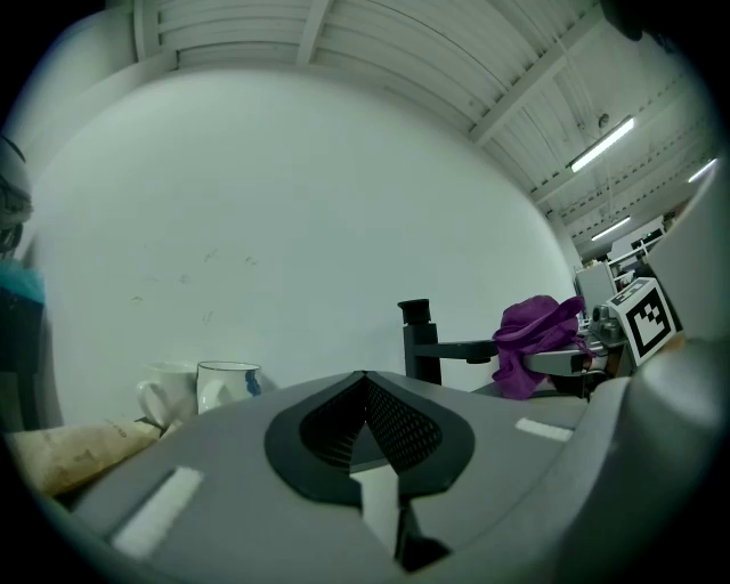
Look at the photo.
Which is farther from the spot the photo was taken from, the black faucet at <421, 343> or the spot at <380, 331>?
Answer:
spot at <380, 331>
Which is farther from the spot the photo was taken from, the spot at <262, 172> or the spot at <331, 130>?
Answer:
spot at <331, 130>
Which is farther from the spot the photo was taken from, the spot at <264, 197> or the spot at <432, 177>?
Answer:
spot at <432, 177>
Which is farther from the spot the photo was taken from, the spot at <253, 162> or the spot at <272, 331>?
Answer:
spot at <253, 162>
